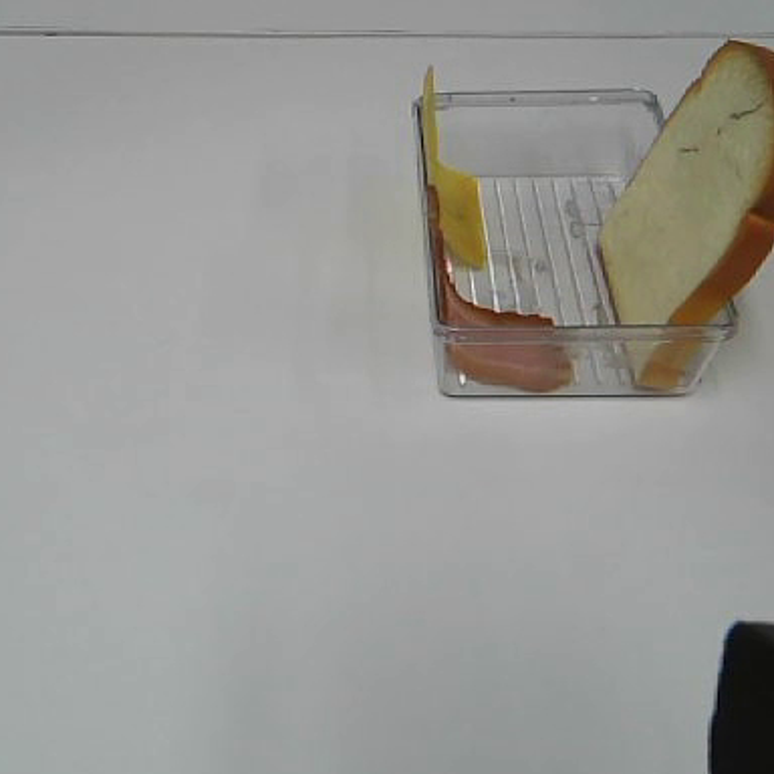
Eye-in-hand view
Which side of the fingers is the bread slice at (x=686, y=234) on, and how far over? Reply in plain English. Lining my fingers up with the bread slice at (x=686, y=234) takes a sideways move of 16.5 cm right.
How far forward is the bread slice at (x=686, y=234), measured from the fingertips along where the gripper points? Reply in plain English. The approach depth from the fingertips to the bread slice at (x=686, y=234) is about 34.5 cm.
